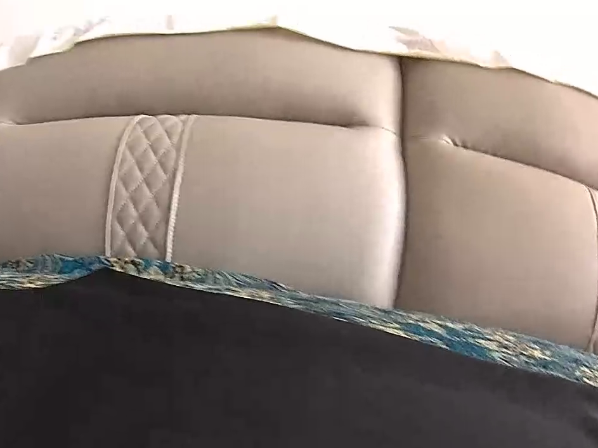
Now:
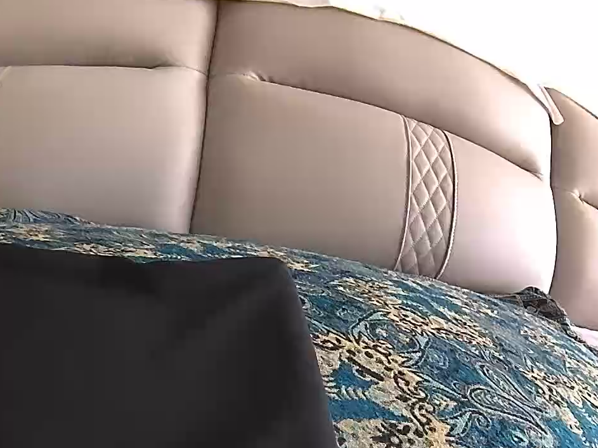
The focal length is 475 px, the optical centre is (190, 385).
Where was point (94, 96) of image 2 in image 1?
[291, 152]
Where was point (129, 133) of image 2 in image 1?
[332, 196]
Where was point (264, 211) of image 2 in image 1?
[470, 288]
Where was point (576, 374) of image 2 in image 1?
out of view
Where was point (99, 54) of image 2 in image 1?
[289, 108]
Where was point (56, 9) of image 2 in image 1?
[238, 57]
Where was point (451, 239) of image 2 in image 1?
out of view
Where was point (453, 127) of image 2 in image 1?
out of view
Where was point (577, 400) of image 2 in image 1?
out of view
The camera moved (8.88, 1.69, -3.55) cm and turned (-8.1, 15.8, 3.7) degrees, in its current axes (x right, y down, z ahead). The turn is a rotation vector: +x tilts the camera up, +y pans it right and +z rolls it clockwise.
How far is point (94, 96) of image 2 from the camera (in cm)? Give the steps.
In image 1: (291, 152)
Lens distortion: too large to triangulate
Depth by eye ≈ 52.5 cm
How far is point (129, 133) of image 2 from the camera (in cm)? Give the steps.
In image 1: (332, 196)
Lens distortion: too large to triangulate
Depth by eye ≈ 54.2 cm
